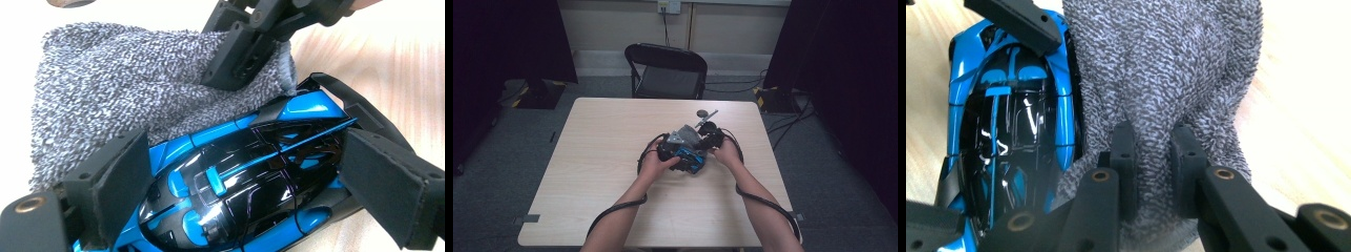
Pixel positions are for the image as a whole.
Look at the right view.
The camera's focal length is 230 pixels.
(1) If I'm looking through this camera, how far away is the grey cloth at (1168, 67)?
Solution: 8 centimeters or so.
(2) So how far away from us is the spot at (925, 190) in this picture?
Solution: 13 centimeters, roughly.
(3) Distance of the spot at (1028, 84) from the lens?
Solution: Depth: 11 centimeters.
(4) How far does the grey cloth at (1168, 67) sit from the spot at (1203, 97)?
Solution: Looks like 2 centimeters.
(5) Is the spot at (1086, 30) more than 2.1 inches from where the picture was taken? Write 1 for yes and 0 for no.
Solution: 1
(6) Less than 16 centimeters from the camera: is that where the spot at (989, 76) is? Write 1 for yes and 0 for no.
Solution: 1
